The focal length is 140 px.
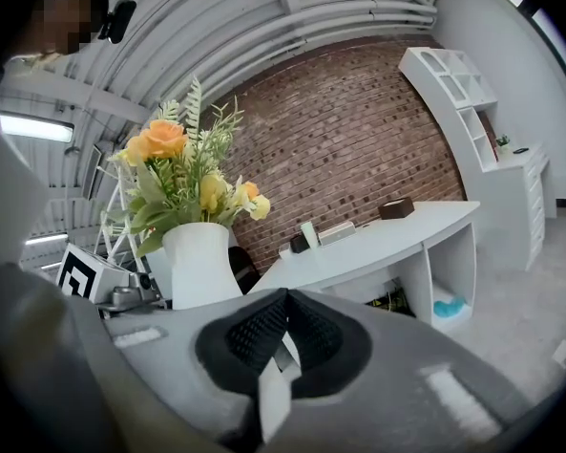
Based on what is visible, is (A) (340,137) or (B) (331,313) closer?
(B) (331,313)

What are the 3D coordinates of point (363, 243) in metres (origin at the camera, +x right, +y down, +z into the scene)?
(0.434, 0.093, 0.722)

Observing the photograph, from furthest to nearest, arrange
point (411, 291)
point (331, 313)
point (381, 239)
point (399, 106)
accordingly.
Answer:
1. point (399, 106)
2. point (411, 291)
3. point (381, 239)
4. point (331, 313)

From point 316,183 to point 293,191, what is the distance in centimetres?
20.0

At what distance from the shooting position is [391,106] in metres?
0.84

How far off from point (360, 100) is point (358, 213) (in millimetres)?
998

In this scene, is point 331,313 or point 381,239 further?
point 381,239

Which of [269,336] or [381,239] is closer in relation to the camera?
[269,336]

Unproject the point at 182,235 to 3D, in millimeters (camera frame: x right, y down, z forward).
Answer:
(-101, 10, 128)

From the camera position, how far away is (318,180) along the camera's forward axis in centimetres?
110.9

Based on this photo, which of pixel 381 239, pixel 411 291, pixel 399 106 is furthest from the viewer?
pixel 399 106

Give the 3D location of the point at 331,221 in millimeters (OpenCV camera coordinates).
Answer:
(394, -41, 1131)

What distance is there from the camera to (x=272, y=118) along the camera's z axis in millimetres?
1121

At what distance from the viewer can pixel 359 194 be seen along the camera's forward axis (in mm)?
1046

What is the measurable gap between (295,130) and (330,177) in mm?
511

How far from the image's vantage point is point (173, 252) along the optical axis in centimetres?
12.8

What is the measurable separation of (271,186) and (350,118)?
0.91 metres

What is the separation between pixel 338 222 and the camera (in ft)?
3.67

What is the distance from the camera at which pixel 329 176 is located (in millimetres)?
1082

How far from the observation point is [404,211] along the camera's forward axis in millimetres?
724

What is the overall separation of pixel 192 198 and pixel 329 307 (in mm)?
150

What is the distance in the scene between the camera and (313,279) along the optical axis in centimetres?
61.2

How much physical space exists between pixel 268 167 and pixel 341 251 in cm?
90.1
